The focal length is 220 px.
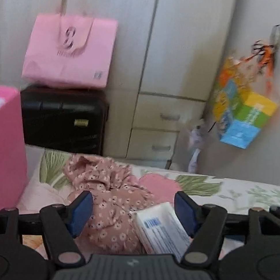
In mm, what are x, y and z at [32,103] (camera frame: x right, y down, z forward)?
(-376, -131, 687)

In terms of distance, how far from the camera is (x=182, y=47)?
870 mm

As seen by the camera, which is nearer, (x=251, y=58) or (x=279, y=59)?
(x=279, y=59)

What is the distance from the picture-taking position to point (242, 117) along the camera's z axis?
58.9cm

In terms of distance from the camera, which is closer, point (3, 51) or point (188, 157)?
point (3, 51)

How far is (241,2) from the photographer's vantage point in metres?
0.767

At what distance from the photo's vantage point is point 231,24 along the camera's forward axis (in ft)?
2.833

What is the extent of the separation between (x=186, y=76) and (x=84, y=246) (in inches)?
35.71

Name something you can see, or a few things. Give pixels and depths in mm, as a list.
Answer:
- crumpled pink floral cloth (107, 198): 186 mm
- wardrobe (187, 39): 851 mm
- colourful bag (242, 105): 571 mm
- flowered bedsheet (230, 190): 293 mm
- black suitcase (64, 120): 720 mm
- white printed packet (162, 231): 177 mm

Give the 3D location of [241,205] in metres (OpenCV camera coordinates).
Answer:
(0.144, 0.091, 0.270)

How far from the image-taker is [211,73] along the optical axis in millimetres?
958

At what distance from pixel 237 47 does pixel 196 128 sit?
0.441 m

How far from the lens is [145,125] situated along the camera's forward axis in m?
1.070

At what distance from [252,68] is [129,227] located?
0.656 m

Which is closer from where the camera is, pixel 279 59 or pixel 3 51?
pixel 279 59

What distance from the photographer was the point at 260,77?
59.9 centimetres

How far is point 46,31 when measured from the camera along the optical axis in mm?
668

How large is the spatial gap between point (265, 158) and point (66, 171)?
60.7cm
